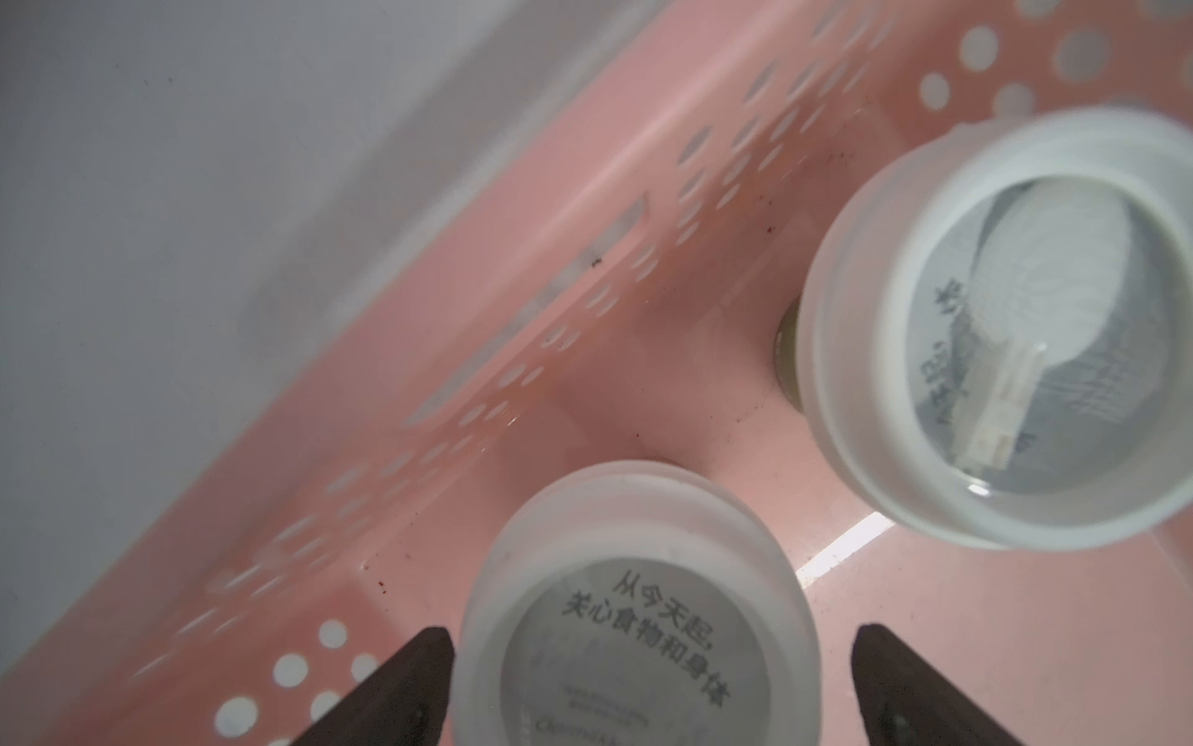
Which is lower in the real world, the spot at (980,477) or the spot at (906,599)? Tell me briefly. Of the spot at (980,477) and the spot at (906,599), the spot at (906,599) is lower.
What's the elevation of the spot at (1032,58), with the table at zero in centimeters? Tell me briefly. Relative to the table, the height of the spot at (1032,58) is 3.3 cm.
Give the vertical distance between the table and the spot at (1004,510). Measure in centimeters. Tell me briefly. Measured up from the table, the spot at (1004,510) is at 7.7 cm.
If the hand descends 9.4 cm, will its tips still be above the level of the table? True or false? False.
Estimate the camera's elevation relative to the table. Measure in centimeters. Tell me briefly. The lens's height over the table is 14.8 cm.
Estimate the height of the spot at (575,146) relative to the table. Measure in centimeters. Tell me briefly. The spot at (575,146) is 8.5 cm above the table.
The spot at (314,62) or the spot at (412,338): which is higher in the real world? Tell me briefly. The one that's higher is the spot at (412,338).
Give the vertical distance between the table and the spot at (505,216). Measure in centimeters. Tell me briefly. The spot at (505,216) is 8.5 cm above the table.
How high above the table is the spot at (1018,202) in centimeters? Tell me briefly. Measured up from the table, the spot at (1018,202) is at 7.4 cm.
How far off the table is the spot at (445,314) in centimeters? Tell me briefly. The spot at (445,314) is 8.4 cm above the table.
